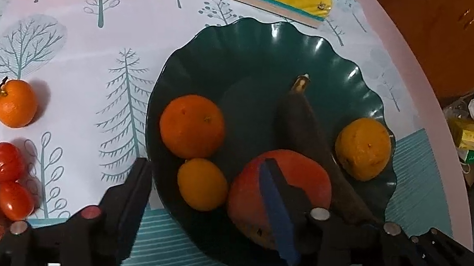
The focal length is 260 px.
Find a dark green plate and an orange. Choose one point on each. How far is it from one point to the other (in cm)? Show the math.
Dark green plate: at (244, 65), depth ~ 23.9 cm
Orange: at (191, 121), depth ~ 16.3 cm
Offset across the image ~ 6.6 cm
Depth offset = 23.9 - 16.3 = 7.6 cm
Total distance = sqrt(offset across the image**2 + depth offset**2) = sqrt(6.6**2 + 7.6**2) = 10.1 cm
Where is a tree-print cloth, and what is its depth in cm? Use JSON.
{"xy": [90, 29], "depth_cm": 23.7}
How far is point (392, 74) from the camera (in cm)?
30.1
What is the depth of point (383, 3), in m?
1.405
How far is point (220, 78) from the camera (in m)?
0.226
